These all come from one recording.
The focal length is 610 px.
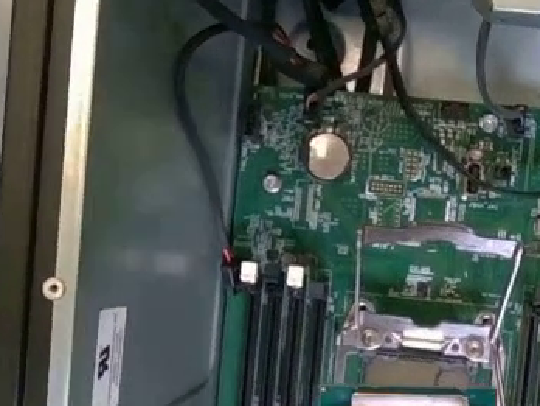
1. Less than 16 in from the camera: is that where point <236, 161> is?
Yes
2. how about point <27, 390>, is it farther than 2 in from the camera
Yes
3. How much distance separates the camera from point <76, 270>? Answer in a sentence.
The range from the camera to point <76, 270> is 5.4 in.
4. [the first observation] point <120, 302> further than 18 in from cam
No
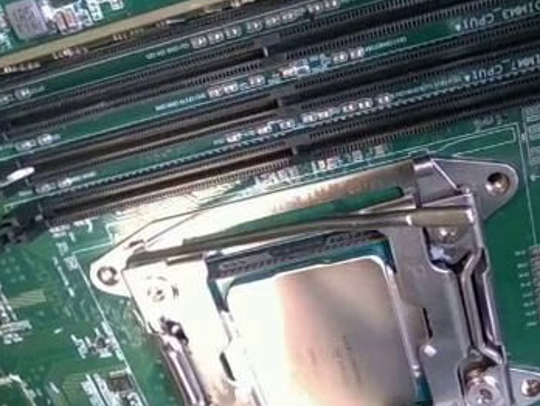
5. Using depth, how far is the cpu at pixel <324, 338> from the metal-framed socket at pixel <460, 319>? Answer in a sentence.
The direct distance between the cpu at pixel <324, 338> and the metal-framed socket at pixel <460, 319> works out to 1.3 in.
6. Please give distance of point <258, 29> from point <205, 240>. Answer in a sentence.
The real-world distance between point <258, 29> and point <205, 240> is approximately 1.9 in.
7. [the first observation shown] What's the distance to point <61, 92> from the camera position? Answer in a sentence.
The range from the camera to point <61, 92> is 5.5 in.
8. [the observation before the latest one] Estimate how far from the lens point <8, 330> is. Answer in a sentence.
The camera is separated from point <8, 330> by 5.4 in.
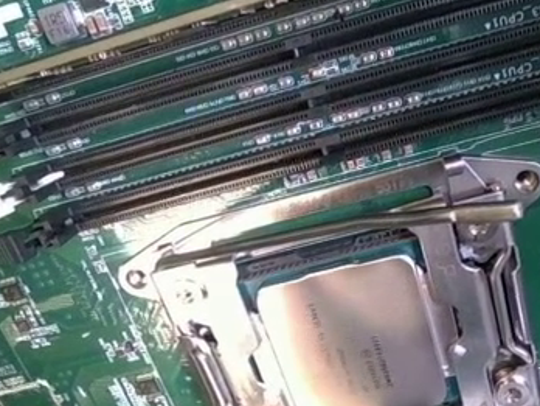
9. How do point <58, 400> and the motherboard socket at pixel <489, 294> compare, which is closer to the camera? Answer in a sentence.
From the camera's viewpoint, the closer of point <58, 400> and the motherboard socket at pixel <489, 294> is the motherboard socket at pixel <489, 294>.
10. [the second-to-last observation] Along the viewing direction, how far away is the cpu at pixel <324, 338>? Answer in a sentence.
The camera is separated from the cpu at pixel <324, 338> by 5.6 in.
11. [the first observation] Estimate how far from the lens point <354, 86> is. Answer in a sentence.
Point <354, 86> has a depth from the camera of 11.7 in.
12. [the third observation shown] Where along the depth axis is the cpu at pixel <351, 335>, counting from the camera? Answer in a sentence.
The depth of the cpu at pixel <351, 335> is 5.6 in.
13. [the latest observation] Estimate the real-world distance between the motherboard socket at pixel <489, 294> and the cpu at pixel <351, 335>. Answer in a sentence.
The distance of the motherboard socket at pixel <489, 294> from the cpu at pixel <351, 335> is about 1.3 in.
